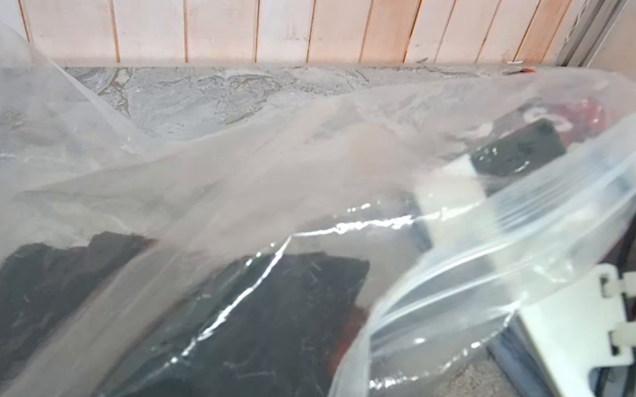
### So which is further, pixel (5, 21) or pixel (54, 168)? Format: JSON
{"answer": "pixel (5, 21)"}

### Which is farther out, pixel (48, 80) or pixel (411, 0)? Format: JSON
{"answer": "pixel (411, 0)"}

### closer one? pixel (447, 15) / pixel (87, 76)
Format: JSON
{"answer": "pixel (87, 76)"}

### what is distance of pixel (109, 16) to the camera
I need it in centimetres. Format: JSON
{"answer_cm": 49.3}

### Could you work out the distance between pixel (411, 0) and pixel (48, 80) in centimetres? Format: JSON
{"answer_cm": 40.0}

